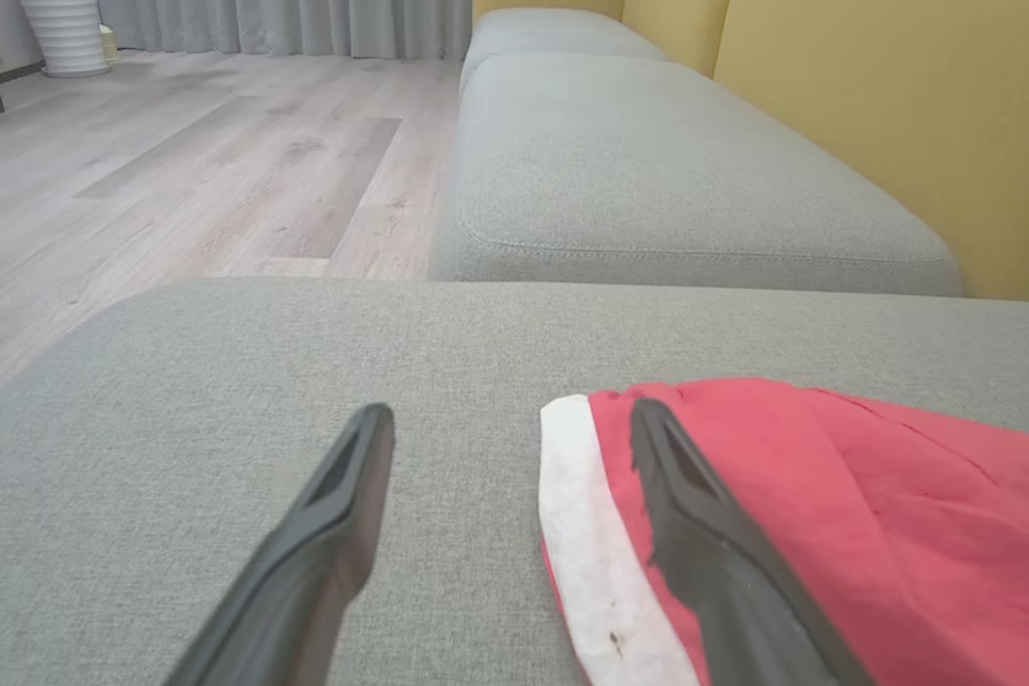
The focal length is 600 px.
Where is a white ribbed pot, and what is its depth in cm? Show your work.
Position in the image: (62, 7)
Edge pixels: (34, 34), (98, 23)
Size in the image = √((98 − 34)² + (34 − 23)²) = 65 px
True size ≈ 28.0 cm
Distance = focal length × true size / size in the image = 600 × 28.0 / 65 = 258.5 cm
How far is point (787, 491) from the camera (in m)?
0.190
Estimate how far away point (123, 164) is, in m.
1.729
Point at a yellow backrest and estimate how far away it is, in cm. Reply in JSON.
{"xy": [1024, 51], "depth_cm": 59.4}
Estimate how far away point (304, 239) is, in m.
1.360
